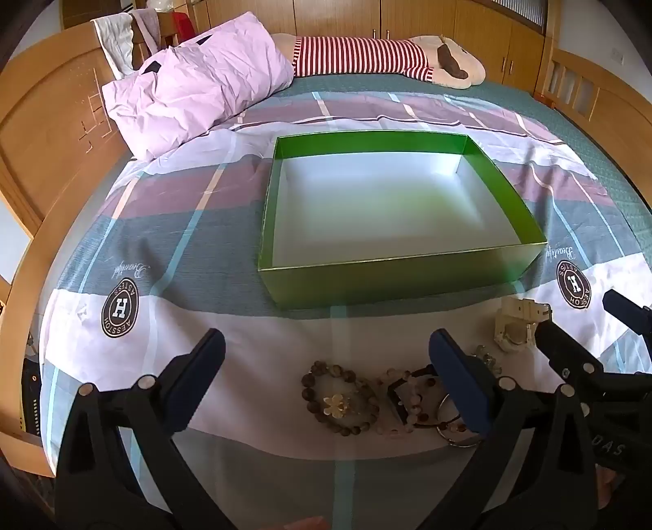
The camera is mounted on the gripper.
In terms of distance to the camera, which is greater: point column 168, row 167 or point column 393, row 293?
point column 168, row 167

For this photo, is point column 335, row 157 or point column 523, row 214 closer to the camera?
point column 523, row 214

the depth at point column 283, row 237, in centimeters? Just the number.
28.8

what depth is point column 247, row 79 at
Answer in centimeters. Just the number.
51.6

